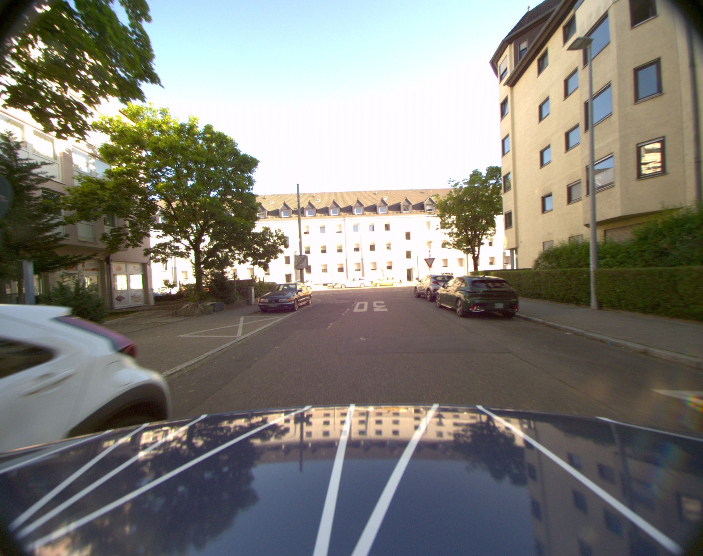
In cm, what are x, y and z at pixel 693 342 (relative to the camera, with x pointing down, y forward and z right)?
(125, 500, 689)

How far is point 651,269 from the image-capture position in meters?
7.45

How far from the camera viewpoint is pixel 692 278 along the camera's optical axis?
5.53 meters

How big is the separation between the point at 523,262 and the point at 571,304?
8.78 metres

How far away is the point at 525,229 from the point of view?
650 inches

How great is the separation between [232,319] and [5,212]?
8.94m

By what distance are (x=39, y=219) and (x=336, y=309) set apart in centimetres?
1256

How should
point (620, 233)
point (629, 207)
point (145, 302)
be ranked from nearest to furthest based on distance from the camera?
1. point (629, 207)
2. point (620, 233)
3. point (145, 302)

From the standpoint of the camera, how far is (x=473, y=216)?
2011 centimetres

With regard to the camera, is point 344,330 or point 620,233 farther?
point 620,233

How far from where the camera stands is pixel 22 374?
1.35m

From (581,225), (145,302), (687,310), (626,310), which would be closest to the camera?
(687,310)

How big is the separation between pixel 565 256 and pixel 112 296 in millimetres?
24817

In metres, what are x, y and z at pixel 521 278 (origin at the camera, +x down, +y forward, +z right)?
(-0.13, 11.96, 8.15)

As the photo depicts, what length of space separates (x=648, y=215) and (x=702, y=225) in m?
3.20

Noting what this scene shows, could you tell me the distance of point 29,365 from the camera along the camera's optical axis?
1.41 m

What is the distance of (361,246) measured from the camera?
38895 mm

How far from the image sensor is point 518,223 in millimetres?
17114

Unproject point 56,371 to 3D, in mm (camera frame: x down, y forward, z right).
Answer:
(549, 1500, -1802)

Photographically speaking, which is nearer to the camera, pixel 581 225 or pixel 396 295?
pixel 581 225

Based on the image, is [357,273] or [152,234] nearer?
[152,234]

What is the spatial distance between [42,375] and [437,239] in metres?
41.5

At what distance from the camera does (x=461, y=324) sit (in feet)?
26.5
